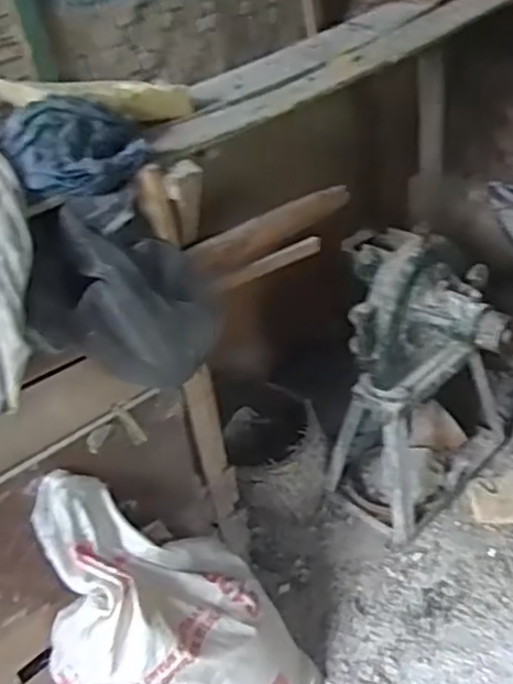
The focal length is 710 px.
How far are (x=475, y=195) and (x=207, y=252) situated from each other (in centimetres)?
126.0

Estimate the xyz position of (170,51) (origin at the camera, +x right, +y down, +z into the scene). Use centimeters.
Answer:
(-19.1, -65.2, 162.5)

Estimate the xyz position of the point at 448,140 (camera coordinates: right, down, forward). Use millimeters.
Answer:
(604, -630, 2225)

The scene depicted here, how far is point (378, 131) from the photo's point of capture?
2160 mm

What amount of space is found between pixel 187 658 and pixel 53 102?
3.204ft

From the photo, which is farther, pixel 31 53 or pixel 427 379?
pixel 427 379

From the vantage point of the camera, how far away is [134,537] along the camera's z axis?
1.310 meters

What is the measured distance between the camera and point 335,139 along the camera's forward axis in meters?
2.040

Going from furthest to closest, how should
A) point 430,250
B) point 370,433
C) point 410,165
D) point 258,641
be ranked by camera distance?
point 410,165 → point 370,433 → point 430,250 → point 258,641

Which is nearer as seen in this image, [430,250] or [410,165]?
[430,250]

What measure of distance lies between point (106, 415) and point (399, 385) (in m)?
0.715

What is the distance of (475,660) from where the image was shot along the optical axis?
151.7 cm

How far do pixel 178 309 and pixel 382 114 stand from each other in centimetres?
126.5

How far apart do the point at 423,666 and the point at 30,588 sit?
2.762 feet

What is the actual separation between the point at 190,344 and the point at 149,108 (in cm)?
46.9

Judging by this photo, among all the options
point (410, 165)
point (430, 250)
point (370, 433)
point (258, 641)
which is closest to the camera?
point (258, 641)

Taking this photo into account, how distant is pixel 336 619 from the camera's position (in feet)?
5.394

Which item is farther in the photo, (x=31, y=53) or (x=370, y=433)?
(x=370, y=433)

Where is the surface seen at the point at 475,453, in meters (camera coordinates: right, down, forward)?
(0.614, 0.313, 1.968)

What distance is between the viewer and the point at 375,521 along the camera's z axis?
1832 mm

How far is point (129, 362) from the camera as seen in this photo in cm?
116.4

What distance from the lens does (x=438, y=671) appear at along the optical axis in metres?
1.511

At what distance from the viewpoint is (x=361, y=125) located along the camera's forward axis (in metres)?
2.098
